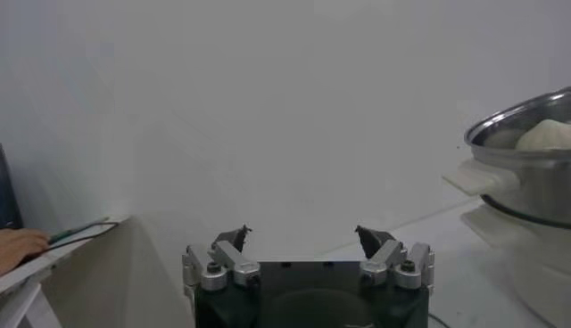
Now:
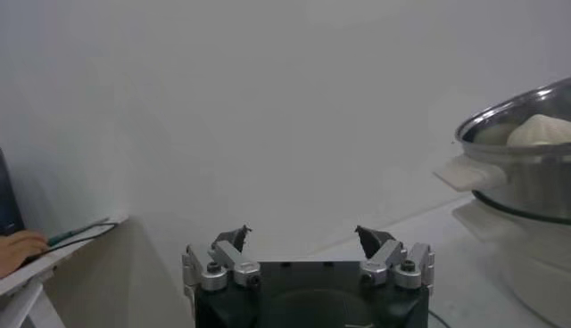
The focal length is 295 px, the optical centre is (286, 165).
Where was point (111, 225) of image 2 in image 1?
[112, 224]
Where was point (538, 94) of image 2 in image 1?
[549, 98]
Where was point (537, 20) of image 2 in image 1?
[544, 25]
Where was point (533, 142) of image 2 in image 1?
[544, 146]
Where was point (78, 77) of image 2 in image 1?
[81, 75]
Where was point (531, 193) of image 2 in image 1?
[544, 199]
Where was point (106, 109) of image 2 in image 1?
[109, 107]
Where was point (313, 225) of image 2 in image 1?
[315, 228]
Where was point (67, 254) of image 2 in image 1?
[65, 253]
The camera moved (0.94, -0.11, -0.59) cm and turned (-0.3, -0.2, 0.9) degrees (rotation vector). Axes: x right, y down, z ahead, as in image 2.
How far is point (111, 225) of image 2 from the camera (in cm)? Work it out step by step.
Match in image 1: (112, 224)
Lens distortion: small
Without the rotation = (112, 224) rotated by (0.3, 0.2, -0.9) degrees = (114, 225)
Shift in x = 114 − 111 = 3 px, too small to triangulate
Depth ≈ 66.1 cm
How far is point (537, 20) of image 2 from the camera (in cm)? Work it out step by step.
Match in image 1: (544, 25)
Lens distortion: small
Without the rotation = (544, 25) rotated by (0.3, 0.2, -0.9) degrees = (544, 19)
Shift in x = 544 − 537 = 7 px, too small to triangulate
Depth ≈ 59.4 cm
